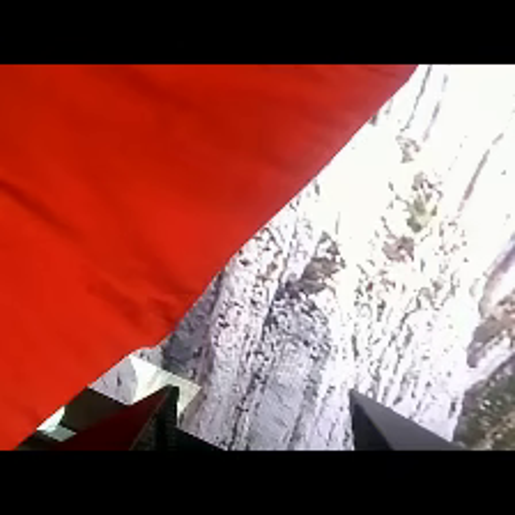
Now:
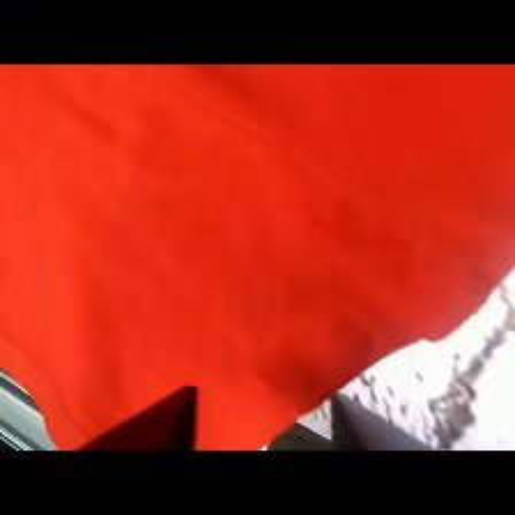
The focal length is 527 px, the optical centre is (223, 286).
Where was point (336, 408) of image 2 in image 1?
on the gripper
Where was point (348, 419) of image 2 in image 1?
on the gripper
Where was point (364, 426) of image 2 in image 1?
on the gripper
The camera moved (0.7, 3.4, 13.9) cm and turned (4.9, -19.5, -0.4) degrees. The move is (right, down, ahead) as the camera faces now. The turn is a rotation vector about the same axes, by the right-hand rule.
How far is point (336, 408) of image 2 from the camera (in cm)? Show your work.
Same point in image 1: it moves with the camera, so can't triangulate
Estimated depth ~ 15.0 cm
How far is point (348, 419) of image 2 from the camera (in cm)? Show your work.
Same point in image 1: it moves with the camera, so can't triangulate
Estimated depth ~ 13.8 cm
